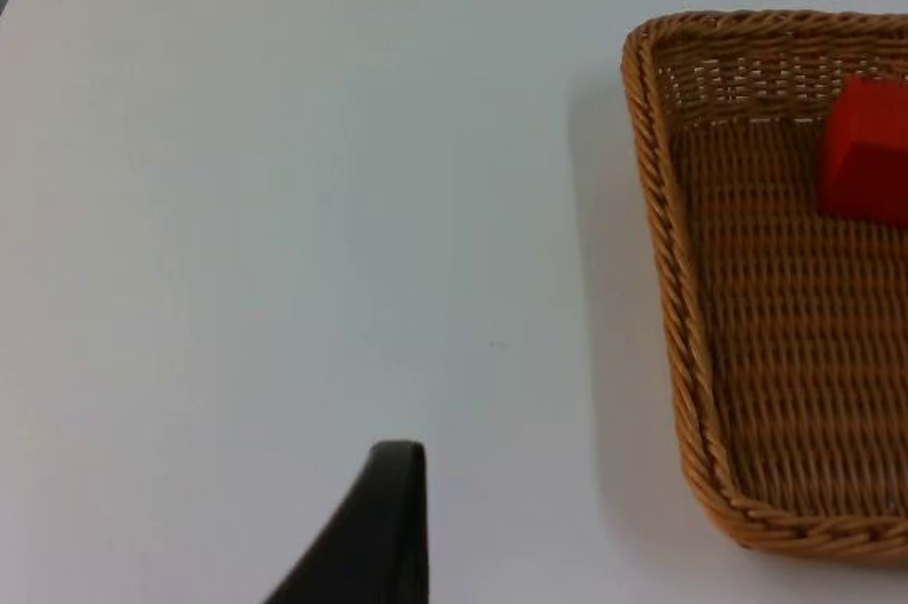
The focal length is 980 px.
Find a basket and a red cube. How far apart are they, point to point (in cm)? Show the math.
Basket: pixel (812, 326), depth ~ 46.1 cm
Red cube: pixel (891, 153), depth ~ 46.2 cm
Difference in the image plane ~ 8.9 cm
Depth difference = 46.2 - 46.1 = 0.1 cm
Distance = sqrt(difference in the image plane**2 + depth difference**2) = sqrt(8.9**2 + 0.1**2) = 8.9 cm
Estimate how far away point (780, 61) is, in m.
0.535
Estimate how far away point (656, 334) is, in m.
0.472
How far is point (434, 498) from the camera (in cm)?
41.9
